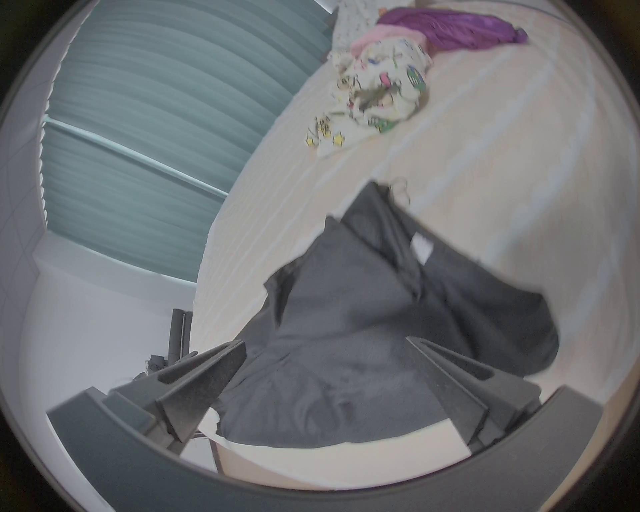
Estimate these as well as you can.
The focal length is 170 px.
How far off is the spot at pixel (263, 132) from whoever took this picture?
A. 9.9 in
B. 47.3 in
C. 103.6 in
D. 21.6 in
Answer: B
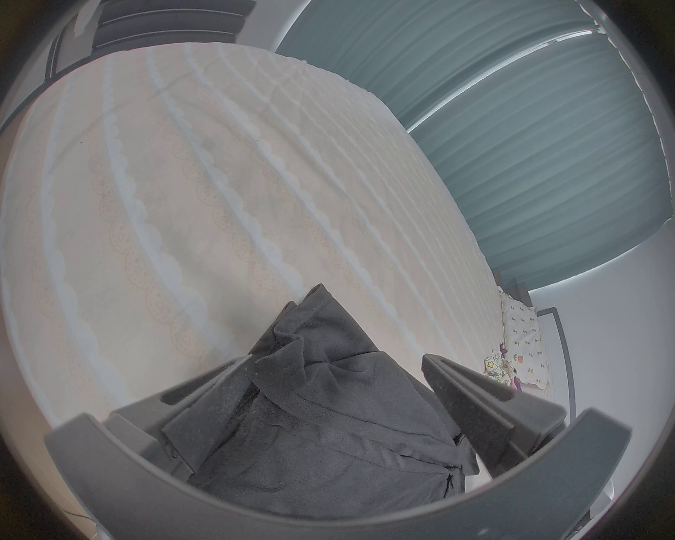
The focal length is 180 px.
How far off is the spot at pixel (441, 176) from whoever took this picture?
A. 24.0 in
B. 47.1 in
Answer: B
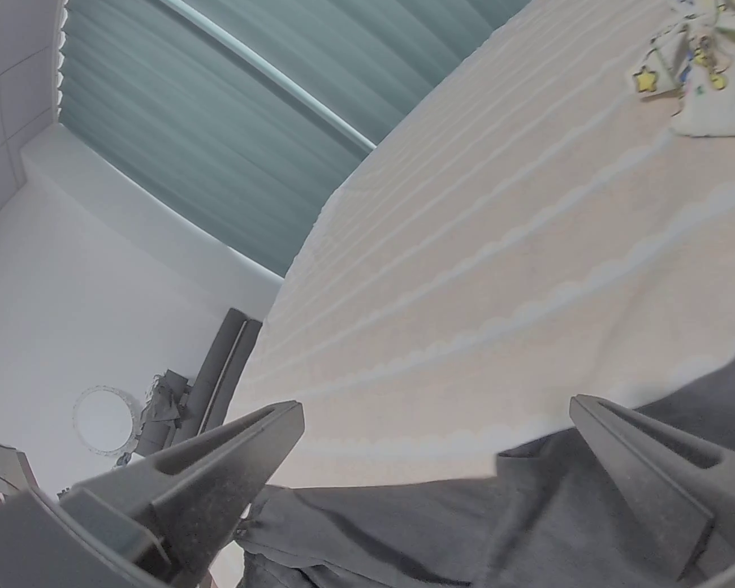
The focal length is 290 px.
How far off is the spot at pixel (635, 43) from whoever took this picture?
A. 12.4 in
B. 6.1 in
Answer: B
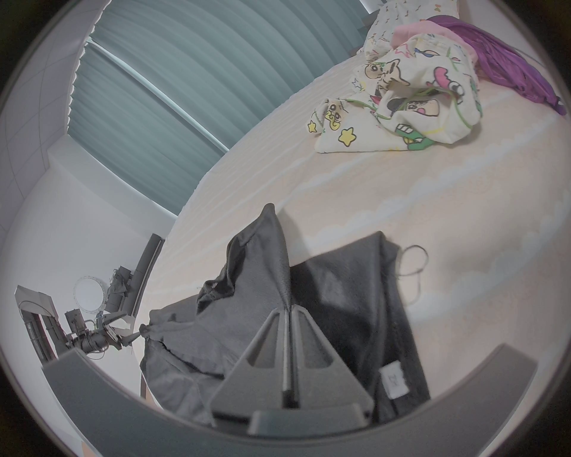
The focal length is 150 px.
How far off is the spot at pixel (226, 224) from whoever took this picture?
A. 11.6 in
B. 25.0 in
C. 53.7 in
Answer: A
